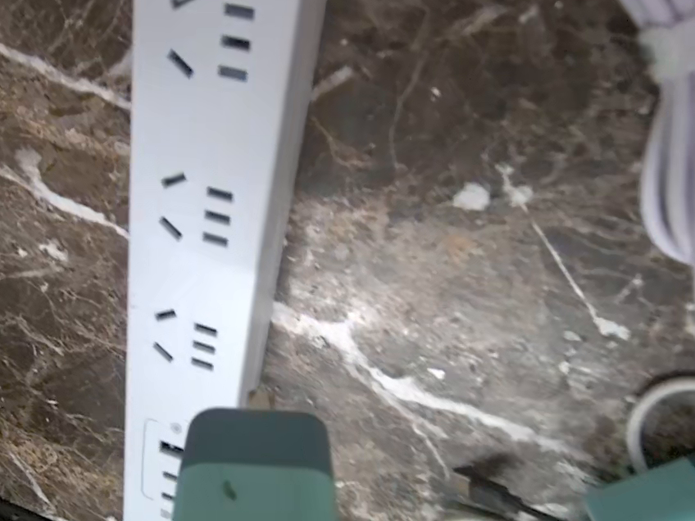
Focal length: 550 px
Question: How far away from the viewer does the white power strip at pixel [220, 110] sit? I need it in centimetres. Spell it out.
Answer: Fifteen centimetres

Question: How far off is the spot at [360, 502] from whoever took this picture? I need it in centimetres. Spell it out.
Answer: Twenty-two centimetres

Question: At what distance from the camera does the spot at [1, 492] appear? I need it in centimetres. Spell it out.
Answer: Twenty-seven centimetres

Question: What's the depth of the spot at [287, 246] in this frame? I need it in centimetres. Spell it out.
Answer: Nineteen centimetres

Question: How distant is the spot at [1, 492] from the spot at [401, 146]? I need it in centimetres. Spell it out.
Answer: Twenty-eight centimetres

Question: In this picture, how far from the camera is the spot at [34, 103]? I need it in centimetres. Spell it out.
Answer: Nineteen centimetres

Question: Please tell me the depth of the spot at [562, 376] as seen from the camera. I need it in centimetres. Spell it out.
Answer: Nineteen centimetres

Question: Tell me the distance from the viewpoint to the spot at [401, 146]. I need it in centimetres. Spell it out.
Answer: Seventeen centimetres

